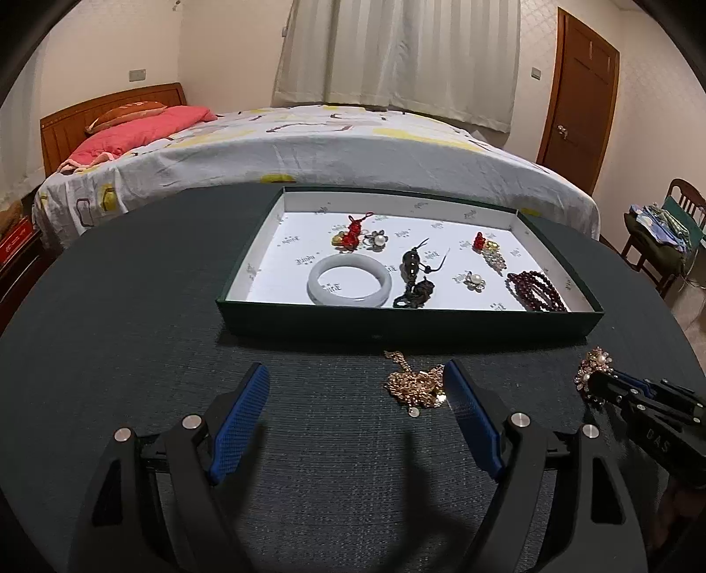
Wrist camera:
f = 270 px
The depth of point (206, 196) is 41.8 centimetres.
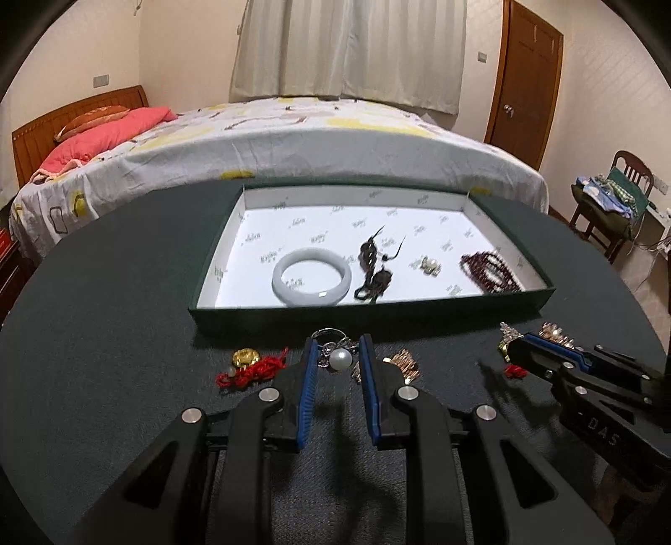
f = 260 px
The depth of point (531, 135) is 161.4 centimetres.
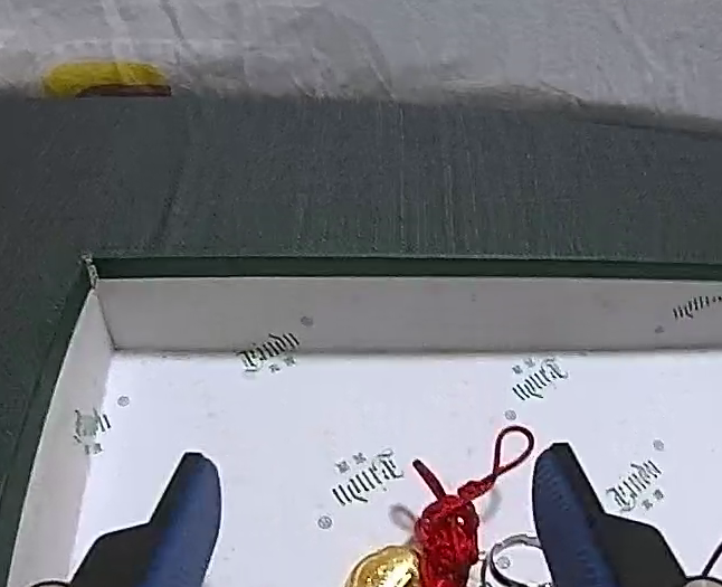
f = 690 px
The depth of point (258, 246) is 25.9 centimetres.
